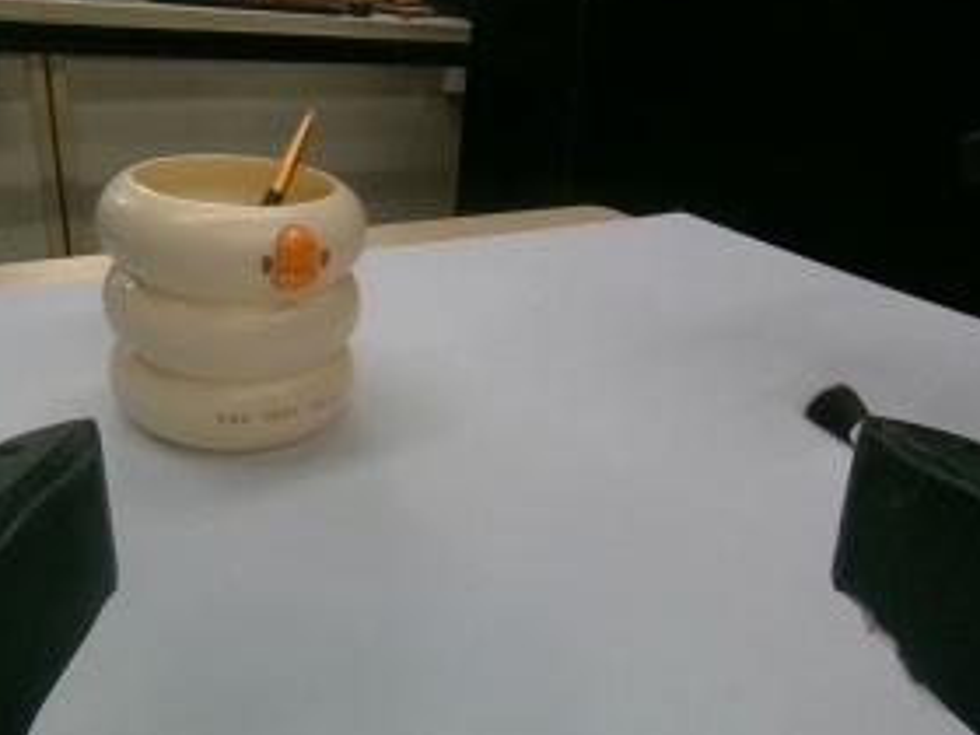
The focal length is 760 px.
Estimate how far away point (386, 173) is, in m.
1.889
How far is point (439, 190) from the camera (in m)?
2.015
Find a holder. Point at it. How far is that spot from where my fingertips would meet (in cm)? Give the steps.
Where the fingertips would meet: pixel (460, 446), depth ~ 11.4 cm
Holder: pixel (229, 299), depth ~ 26.9 cm
Forward = object depth - fingertip depth = 26.9 - 11.4 = 15.5 cm
Right of the fingertips ~ -6.8 cm
Down from the fingertips ~ -4.2 cm
Straight-line distance = sqrt(forward**2 + right**2 + down**2) = sqrt(15.5**2 + (-6.8)**2 + (-4.2)**2) = 17.4 cm
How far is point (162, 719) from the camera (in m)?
0.197
